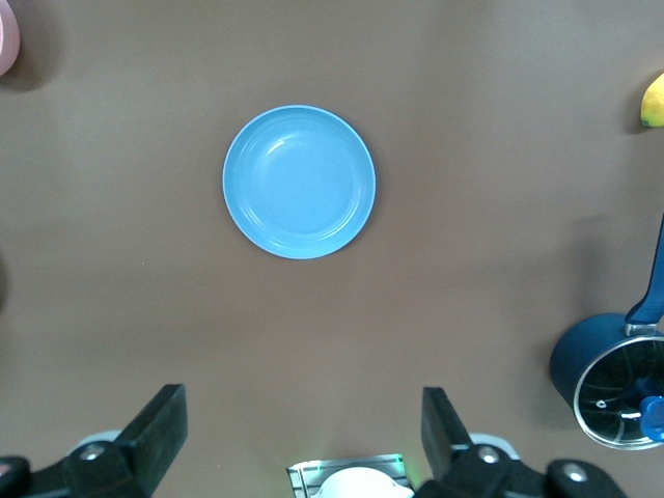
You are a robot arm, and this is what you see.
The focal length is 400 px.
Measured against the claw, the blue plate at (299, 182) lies left.
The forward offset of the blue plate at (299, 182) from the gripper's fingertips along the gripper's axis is 0.391 m.
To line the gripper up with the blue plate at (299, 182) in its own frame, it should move 0.033 m left and 0.107 m up.
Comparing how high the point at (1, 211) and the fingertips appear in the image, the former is higher.
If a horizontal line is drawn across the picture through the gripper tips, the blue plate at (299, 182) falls above it.
